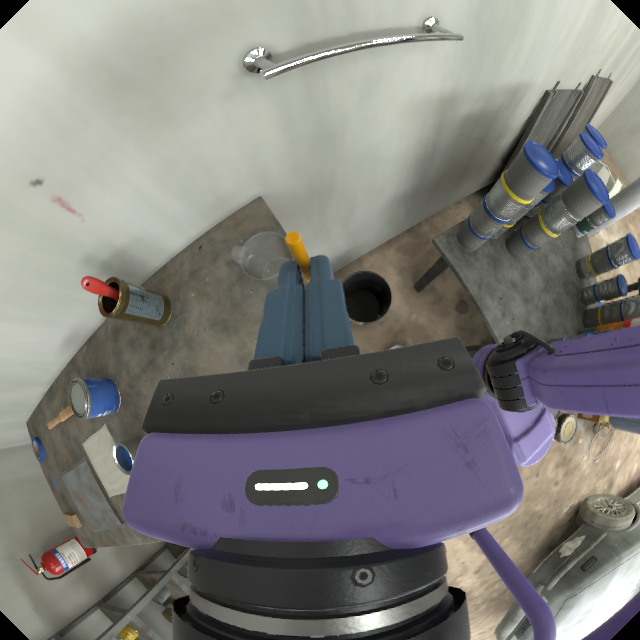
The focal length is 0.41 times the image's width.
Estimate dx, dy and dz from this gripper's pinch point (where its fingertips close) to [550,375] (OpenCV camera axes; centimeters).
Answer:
(21.7, 7.5, 1.7)

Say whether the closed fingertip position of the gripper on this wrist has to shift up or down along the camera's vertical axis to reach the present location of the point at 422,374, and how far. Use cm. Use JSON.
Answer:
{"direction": "down", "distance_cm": 3.8}

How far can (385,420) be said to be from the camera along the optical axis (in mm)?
53

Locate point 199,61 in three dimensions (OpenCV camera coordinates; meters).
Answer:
(-0.167, -0.359, 0.204)

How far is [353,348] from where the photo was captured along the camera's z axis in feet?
0.268

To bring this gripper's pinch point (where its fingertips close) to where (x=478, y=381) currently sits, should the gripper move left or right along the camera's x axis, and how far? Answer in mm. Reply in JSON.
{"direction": "right", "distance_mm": 45}

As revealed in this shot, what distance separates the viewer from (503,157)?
107.7 cm

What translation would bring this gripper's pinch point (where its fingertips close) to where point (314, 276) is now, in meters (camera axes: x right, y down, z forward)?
(0.004, 0.003, -0.027)

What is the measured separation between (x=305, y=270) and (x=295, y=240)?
3.6 centimetres

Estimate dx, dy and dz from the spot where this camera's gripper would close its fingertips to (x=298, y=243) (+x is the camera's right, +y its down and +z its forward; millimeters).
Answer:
(-3, -9, -43)

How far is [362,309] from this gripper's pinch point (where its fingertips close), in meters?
1.275

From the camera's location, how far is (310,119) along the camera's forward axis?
42.1 centimetres

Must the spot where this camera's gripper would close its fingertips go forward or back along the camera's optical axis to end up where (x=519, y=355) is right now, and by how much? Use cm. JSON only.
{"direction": "forward", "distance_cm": 7.9}

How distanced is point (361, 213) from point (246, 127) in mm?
659

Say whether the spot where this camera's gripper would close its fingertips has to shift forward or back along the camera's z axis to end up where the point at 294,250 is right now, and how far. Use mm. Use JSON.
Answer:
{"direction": "back", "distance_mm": 37}

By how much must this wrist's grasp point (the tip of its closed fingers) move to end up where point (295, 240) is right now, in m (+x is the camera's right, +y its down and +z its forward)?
(-0.004, -0.010, -0.044)

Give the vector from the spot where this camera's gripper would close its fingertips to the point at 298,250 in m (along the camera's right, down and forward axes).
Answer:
(-0.003, -0.007, -0.036)

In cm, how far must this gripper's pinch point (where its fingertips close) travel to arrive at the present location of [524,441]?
38.6

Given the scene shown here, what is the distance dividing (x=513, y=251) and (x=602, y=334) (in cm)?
82.1

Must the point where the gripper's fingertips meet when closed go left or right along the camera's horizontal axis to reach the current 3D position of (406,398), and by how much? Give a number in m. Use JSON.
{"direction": "right", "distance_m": 0.026}
